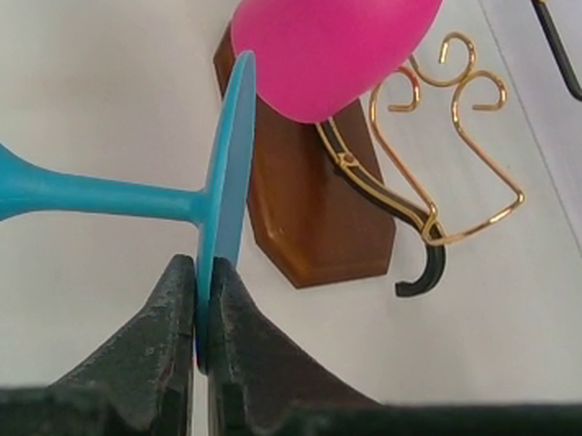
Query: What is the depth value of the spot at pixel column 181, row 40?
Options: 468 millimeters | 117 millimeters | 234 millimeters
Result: 468 millimeters
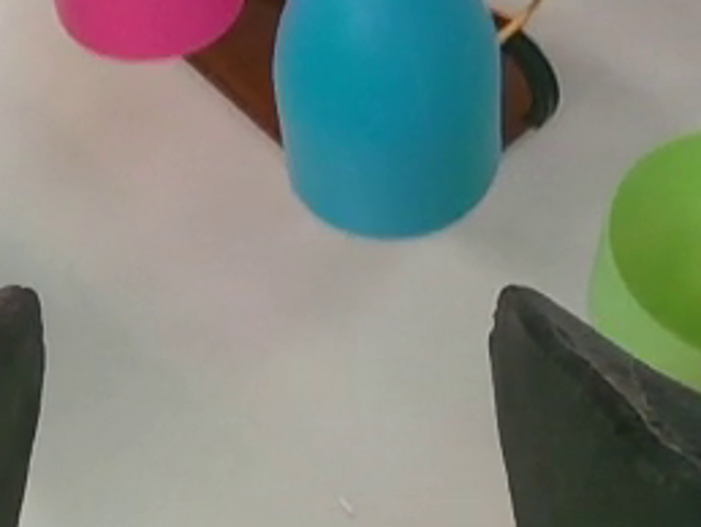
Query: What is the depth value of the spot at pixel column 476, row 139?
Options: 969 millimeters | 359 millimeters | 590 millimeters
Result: 359 millimeters
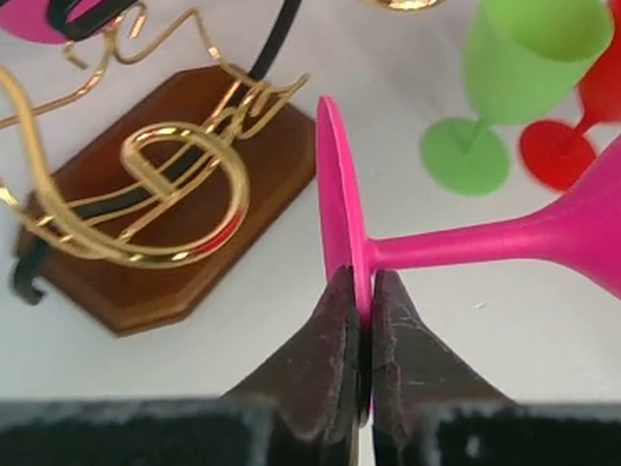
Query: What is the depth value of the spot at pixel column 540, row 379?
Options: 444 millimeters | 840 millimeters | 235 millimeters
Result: 444 millimeters
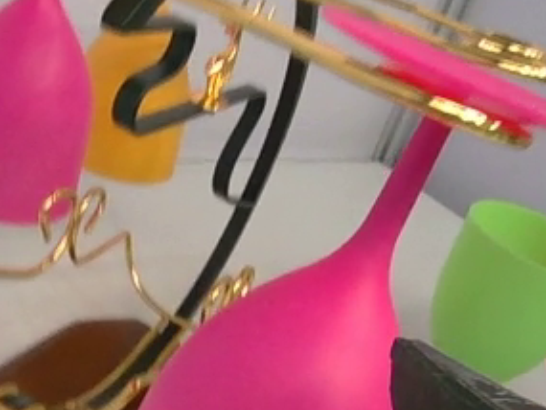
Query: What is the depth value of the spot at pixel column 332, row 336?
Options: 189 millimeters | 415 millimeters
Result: 189 millimeters
